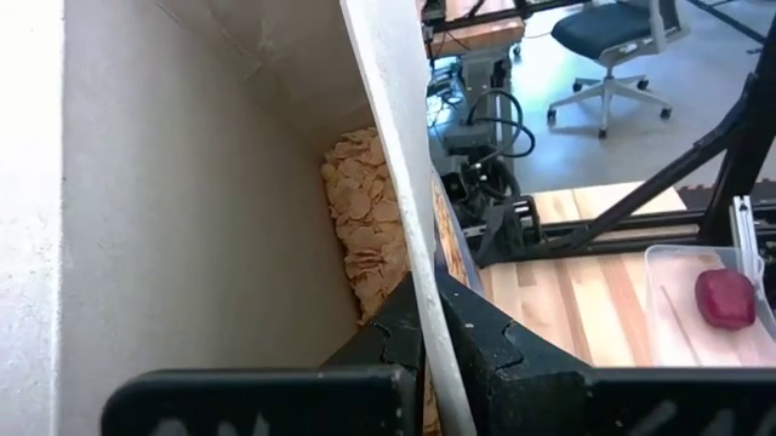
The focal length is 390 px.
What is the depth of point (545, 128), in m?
2.495
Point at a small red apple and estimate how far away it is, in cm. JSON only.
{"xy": [723, 285], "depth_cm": 53.8}
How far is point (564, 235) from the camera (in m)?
0.722
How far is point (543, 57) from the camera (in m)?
3.238
